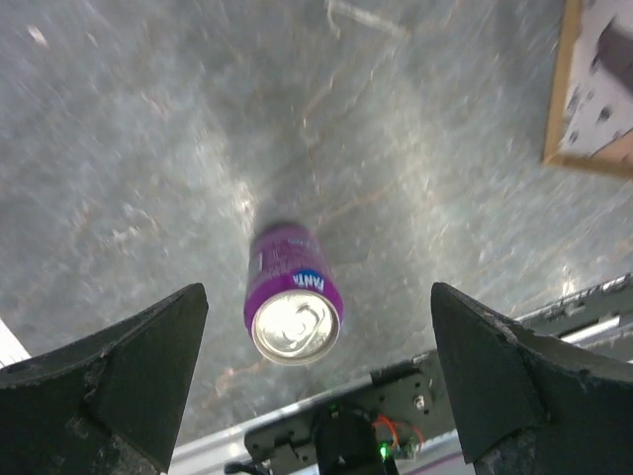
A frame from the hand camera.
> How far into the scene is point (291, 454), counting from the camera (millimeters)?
approx. 418 mm
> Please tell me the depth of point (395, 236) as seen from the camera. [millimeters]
approx. 350 mm
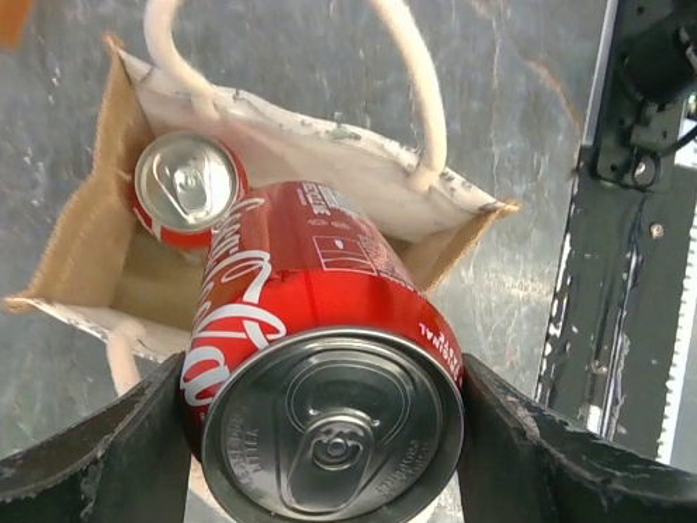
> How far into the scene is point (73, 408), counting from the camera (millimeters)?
approx. 374 mm
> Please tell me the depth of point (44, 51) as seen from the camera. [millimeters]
approx. 397 mm
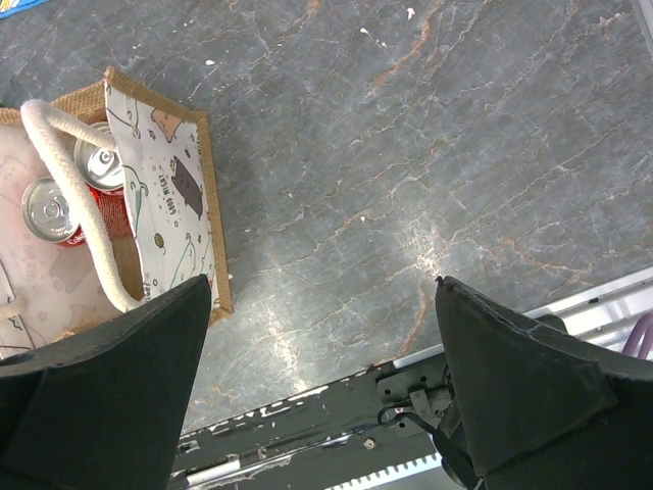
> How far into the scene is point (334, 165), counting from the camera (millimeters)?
approx. 409 mm
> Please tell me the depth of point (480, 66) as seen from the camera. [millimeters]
approx. 383 mm
